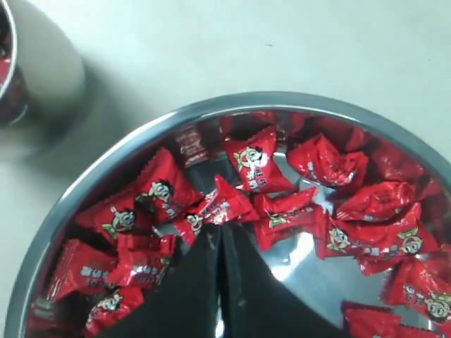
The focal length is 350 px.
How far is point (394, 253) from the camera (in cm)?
18.0
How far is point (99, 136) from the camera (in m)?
0.20
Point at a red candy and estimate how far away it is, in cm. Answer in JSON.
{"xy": [251, 155], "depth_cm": 18.0}
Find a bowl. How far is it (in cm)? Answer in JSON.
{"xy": [323, 283], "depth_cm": 19.2}
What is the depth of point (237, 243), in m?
0.10
